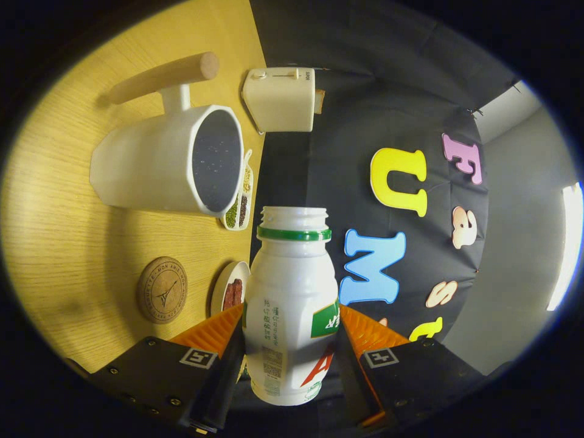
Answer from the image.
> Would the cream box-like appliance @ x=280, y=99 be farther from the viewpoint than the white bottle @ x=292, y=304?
yes
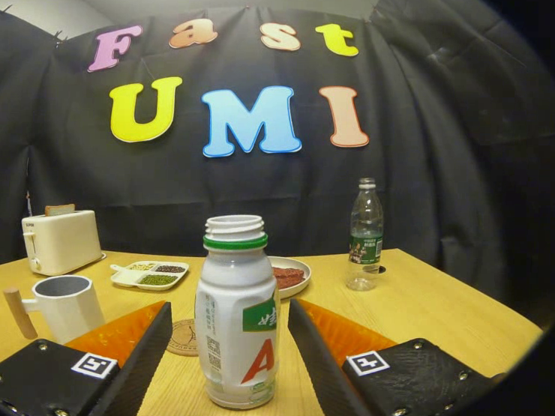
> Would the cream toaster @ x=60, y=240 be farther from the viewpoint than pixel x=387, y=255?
no
